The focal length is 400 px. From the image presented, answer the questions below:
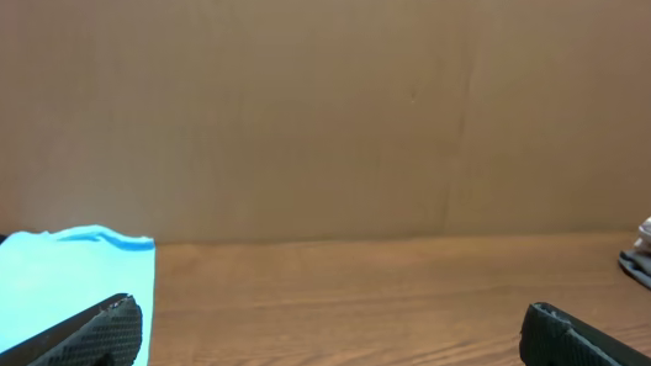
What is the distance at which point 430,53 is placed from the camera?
0.616 m

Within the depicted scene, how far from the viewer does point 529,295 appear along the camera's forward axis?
0.582m

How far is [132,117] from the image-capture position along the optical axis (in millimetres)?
564

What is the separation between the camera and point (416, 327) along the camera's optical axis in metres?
0.502

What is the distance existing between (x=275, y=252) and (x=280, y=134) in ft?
0.619

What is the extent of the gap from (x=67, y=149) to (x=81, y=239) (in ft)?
0.445

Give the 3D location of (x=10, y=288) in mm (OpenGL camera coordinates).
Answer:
(-377, -127, -485)

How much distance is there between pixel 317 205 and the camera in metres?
0.671

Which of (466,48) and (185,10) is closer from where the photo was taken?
(185,10)

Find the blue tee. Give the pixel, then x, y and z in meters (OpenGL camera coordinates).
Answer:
(49, 275), at (-0.355, -0.119, -0.521)

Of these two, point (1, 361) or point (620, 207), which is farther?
point (620, 207)

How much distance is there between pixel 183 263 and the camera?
60.1cm

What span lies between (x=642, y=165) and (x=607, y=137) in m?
0.125

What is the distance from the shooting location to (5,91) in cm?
52.2

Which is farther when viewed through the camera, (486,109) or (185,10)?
(486,109)

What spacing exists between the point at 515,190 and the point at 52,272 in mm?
755

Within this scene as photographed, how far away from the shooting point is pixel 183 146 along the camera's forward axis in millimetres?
592

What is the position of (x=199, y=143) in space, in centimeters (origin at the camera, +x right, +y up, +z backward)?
(-18.7, 5.8, -59.6)
